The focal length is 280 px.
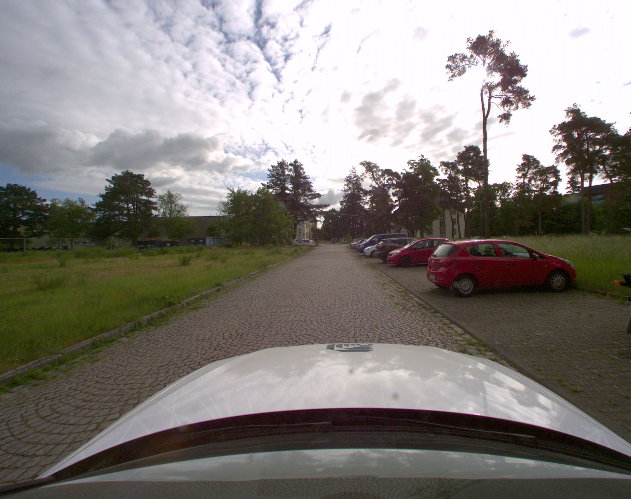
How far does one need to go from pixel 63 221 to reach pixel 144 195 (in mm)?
18369

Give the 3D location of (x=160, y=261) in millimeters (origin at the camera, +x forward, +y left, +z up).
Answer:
(22980, 11504, -834)

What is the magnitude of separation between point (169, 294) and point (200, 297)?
1139 millimetres

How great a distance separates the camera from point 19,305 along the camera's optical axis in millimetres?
7918

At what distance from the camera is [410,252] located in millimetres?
14602

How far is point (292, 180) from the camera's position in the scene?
67196 mm

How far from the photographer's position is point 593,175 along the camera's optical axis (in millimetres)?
36445

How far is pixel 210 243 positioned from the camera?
44.3 metres

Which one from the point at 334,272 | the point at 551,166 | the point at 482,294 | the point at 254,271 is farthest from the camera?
the point at 551,166

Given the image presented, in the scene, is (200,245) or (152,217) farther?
(152,217)

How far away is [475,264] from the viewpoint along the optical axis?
23.1 feet

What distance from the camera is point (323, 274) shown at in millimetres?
12372

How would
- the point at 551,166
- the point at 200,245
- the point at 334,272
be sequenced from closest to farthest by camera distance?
the point at 334,272, the point at 200,245, the point at 551,166

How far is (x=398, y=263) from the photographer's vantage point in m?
14.8

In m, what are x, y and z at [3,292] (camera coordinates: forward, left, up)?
(10.33, 9.85, -1.32)

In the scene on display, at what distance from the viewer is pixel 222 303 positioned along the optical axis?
7722 mm

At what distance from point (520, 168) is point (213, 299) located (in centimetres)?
8047

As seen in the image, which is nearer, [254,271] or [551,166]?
[254,271]

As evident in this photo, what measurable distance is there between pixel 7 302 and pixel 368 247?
66.7ft

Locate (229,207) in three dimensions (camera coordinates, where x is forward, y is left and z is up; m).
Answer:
(48.54, 13.84, 7.02)

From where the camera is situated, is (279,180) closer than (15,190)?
Yes

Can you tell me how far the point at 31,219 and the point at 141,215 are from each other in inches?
1112

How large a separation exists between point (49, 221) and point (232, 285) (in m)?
89.6
